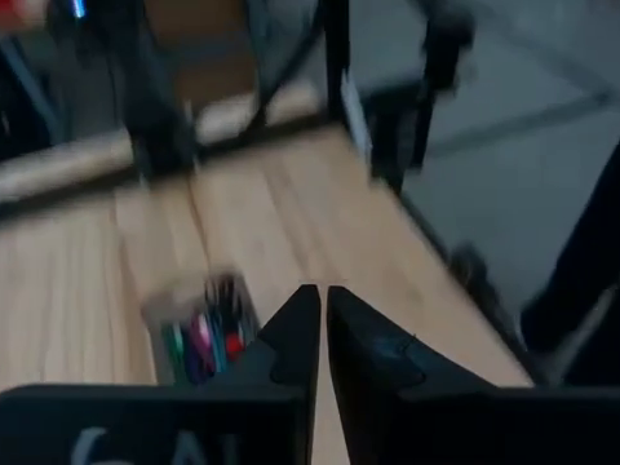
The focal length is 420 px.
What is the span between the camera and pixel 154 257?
682 mm

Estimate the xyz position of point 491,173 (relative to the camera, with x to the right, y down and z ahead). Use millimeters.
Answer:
(833, -270, 1962)

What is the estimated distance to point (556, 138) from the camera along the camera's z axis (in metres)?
2.071

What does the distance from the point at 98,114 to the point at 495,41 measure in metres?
2.555

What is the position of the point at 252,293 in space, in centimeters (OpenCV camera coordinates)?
(-8.6, 9.2, 62.1)

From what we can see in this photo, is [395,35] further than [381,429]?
Yes

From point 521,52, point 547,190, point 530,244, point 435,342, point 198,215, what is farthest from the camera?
point 521,52

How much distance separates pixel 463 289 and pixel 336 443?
274mm

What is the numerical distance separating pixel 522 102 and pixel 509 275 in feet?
3.800

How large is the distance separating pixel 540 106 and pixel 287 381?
101.89 inches

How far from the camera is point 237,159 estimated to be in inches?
32.75

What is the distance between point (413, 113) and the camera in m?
0.912

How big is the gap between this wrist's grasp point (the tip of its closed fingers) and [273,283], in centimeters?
52.6

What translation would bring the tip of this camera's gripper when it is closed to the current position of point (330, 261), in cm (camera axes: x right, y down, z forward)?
(2.5, 2.5, 53.9)

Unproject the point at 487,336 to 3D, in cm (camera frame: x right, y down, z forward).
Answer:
(23.2, 13.6, 55.4)

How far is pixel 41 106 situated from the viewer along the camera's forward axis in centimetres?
226.6

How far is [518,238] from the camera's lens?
5.626 ft

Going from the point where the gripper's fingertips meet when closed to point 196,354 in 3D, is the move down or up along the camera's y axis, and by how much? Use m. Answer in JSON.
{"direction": "down", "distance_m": 0.141}

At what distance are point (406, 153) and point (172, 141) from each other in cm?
47.6

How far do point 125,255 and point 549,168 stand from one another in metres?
1.909

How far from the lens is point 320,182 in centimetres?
76.6

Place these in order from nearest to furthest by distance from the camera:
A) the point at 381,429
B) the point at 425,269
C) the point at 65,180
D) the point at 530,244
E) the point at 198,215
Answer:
the point at 381,429 → the point at 425,269 → the point at 198,215 → the point at 65,180 → the point at 530,244

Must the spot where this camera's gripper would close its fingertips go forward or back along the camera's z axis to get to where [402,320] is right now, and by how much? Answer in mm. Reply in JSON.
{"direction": "forward", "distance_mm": 466}

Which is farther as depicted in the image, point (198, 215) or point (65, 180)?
point (65, 180)

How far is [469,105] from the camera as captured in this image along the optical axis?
2.309 metres

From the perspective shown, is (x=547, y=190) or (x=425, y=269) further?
(x=547, y=190)

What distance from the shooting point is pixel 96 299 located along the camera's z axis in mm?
635
